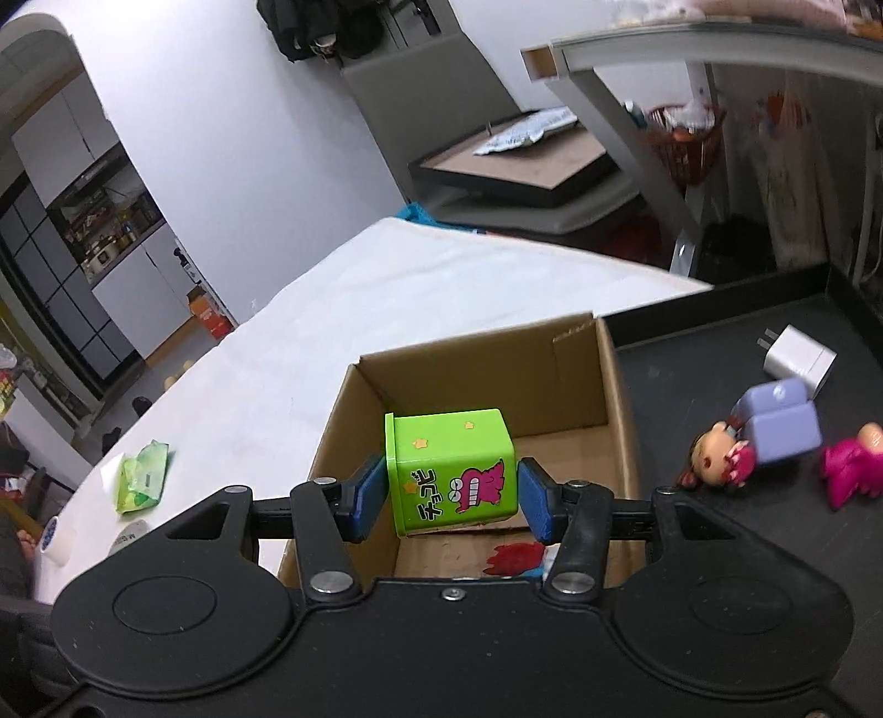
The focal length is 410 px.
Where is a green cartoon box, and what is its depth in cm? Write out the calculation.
Location: (448, 464)
Endpoints: (388, 475), (514, 462)
Span in the image = √((514 - 388)² + (475 - 462)²) = 127 px
Actual span ≈ 4.0 cm
Distance = focal length · actual span / span in the image = 410 · 4.0 / 127 = 12.9 cm
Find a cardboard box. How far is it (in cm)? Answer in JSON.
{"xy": [553, 380], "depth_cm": 23.7}
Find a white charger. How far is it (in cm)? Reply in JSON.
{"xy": [795, 355], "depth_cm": 20.6}
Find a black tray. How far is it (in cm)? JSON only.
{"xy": [691, 355], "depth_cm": 27.0}
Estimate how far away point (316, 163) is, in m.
1.449
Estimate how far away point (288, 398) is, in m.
0.441
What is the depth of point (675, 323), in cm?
28.4
